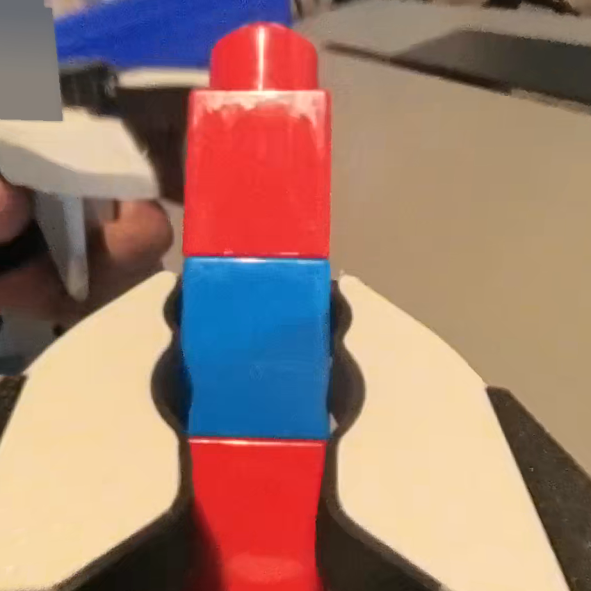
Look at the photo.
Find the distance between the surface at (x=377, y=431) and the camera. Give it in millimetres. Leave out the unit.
82

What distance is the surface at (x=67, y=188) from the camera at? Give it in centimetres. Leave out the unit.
14.7

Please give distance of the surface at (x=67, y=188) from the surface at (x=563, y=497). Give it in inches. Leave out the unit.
5.2

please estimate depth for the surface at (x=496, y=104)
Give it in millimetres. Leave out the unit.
454

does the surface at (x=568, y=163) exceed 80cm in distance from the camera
Nope.

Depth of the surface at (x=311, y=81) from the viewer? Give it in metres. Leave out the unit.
0.130

